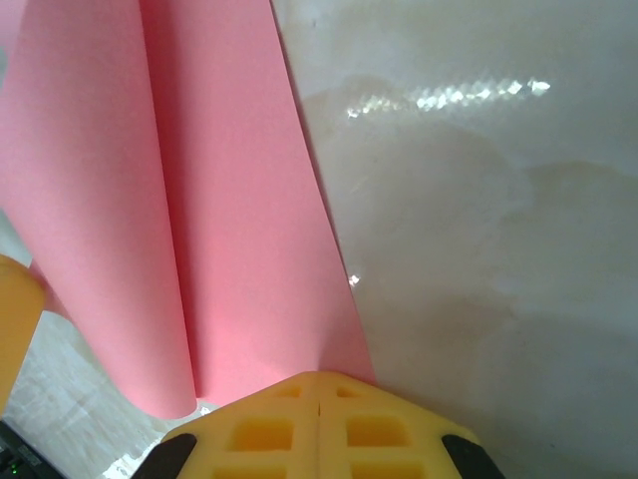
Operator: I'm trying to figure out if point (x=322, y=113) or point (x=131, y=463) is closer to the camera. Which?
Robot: point (x=322, y=113)
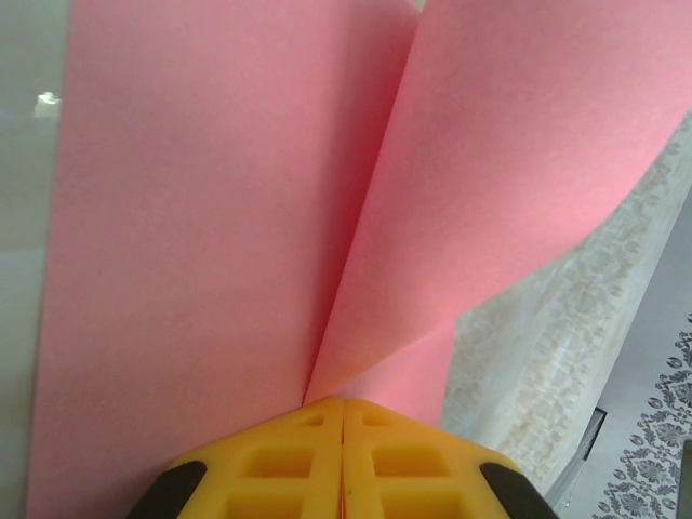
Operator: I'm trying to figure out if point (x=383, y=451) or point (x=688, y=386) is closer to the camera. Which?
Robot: point (x=383, y=451)
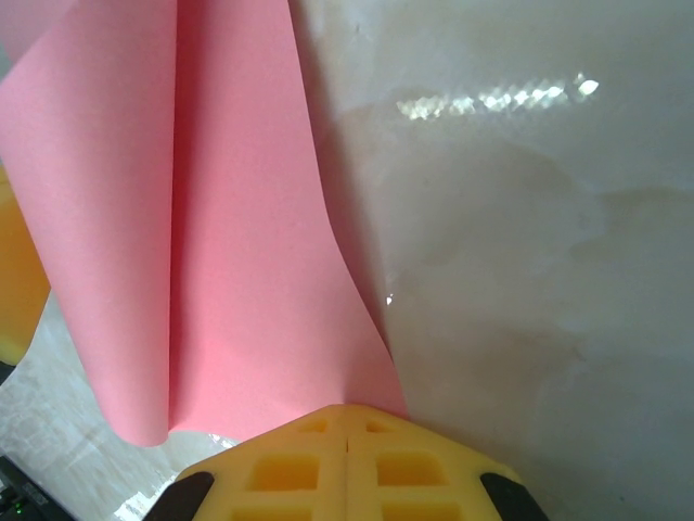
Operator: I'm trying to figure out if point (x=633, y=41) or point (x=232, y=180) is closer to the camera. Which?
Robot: point (x=633, y=41)
